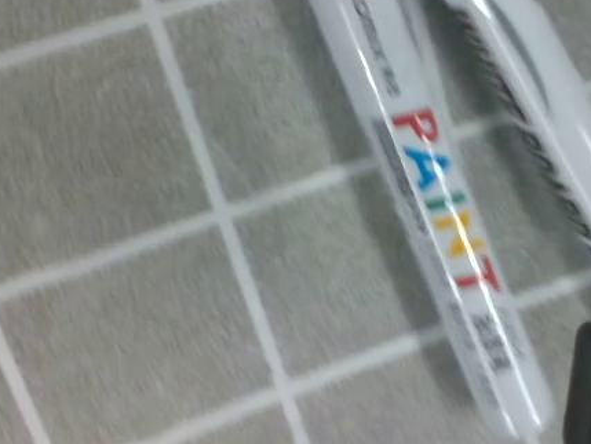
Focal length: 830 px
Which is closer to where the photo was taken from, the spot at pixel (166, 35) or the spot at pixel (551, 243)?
spot at pixel (166, 35)

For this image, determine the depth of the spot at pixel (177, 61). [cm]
15.7

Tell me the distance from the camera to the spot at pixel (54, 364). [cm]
16.6

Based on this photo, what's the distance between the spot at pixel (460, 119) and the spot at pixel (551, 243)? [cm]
3.5

